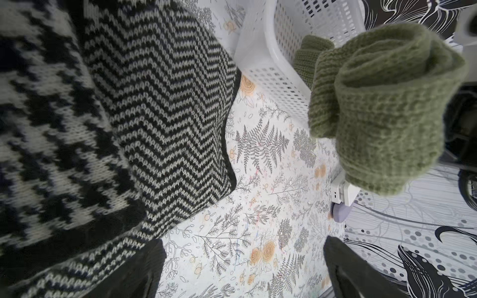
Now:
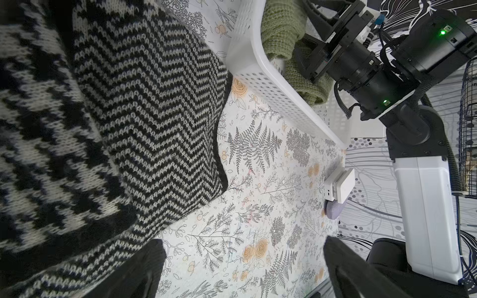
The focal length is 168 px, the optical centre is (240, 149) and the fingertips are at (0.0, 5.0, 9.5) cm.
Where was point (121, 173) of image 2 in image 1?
[131, 167]
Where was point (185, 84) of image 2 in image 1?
[195, 77]
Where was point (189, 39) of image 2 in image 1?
[199, 32]
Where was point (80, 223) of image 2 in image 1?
[87, 217]
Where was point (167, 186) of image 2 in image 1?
[177, 182]
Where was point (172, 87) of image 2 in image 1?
[182, 80]
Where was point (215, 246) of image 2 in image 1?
[222, 248]
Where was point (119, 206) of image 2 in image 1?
[128, 201]
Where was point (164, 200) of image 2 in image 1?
[174, 197]
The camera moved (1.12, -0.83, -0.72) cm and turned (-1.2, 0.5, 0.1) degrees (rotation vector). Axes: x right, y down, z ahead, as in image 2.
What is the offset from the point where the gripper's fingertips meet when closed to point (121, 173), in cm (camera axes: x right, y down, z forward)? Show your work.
Same point in image 1: (131, 167)
Lens distortion: small
With the camera's turn undone = (131, 167) rotated by (1.2, -0.5, -0.1) degrees = (129, 164)
Disparity in y = 164 - 173 = -9 px, too small to triangulate
Depth ≈ 14.4 cm
Right of the camera ≈ -10.3 cm
Down from the camera ≈ 1.9 cm
Offset = (right, down, depth) - fingertips = (-10.3, 1.9, 14.4) - (0.0, 5.0, 9.5) = (-10.3, -3.1, 4.9) cm
Between the fingers? no
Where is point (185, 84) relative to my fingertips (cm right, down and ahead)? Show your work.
Same point in image 1: (195, 77)
Lens distortion: small
With the camera's turn undone = (195, 77) rotated by (1.2, -0.5, -0.1) degrees = (193, 73)
Disparity in y = 73 - 84 = -11 px
Pixels from centre = 73 - 149 = -76 px
Depth = (focal length * move down - pixels from centre * move ahead) / disparity = (168 * (-0.83) - (-76) * (-0.72)) / (-11) = (-139.44 - 54.72) / (-11) = -194.16 / (-11) = 17.7 cm
Right of the camera ≈ -5.8 cm
Down from the camera ≈ -6.4 cm
Offset = (right, down, depth) - fingertips = (-5.8, -6.4, 17.7) - (0.0, 5.0, 9.5) = (-5.8, -11.4, 8.2) cm
Between the fingers? no
